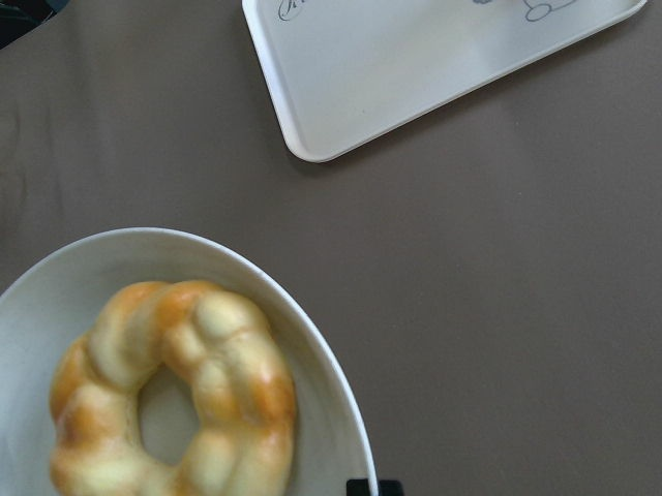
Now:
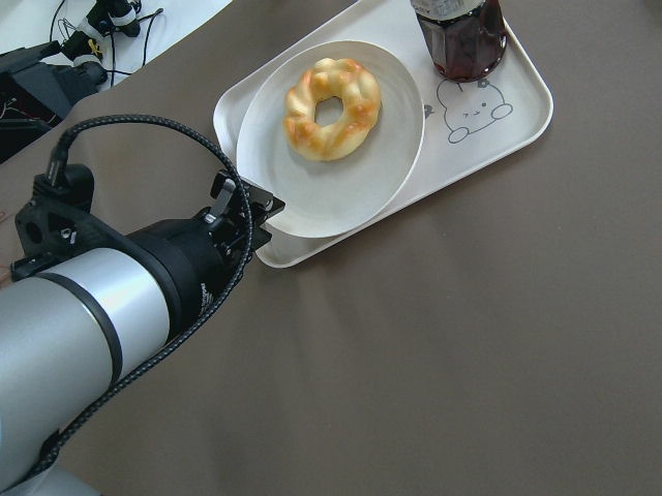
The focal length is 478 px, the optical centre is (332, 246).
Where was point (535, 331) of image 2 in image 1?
[629, 229]
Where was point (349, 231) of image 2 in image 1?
[401, 122]
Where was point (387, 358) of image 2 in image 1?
[443, 264]
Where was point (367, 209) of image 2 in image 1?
[425, 97]
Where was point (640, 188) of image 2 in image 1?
out of view
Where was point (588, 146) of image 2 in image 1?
out of view
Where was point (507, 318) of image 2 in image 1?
[595, 216]
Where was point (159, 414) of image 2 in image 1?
hidden
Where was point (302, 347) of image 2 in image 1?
[338, 255]
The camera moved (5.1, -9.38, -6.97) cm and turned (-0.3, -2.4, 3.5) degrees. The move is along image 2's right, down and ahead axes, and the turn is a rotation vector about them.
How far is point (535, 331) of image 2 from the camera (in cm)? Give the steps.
Same point in image 1: (629, 229)
Lens distortion: small
Corrected for the turn = (629, 229) rotated by (0.3, 2.4, -3.5) degrees = (656, 207)
Disparity in y = 207 - 331 = -124 px
Pixels from centre = 207 - 246 = -39 px
Depth = (focal length * move down - pixels from centre * move ahead) / disparity = (478 * (-9.38) - (-39) * (-6.97)) / (-124) = (-4483.64 - 271.83) / (-124) = -4755.47 / (-124) = 38.4 cm
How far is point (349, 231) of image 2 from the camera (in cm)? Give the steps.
Same point in image 1: (401, 122)
Lens distortion: small
Corrected for the turn = (401, 122) rotated by (0.3, 2.4, -3.5) degrees = (414, 114)
Disparity in y = 114 - 231 = -117 px
Pixels from centre = 114 - 246 = -132 px
Depth = (focal length * move down - pixels from centre * move ahead) / disparity = (478 * (-9.38) - (-132) * (-6.97)) / (-117) = (-4483.64 - 920.04) / (-117) = -5403.68 / (-117) = 46.2 cm
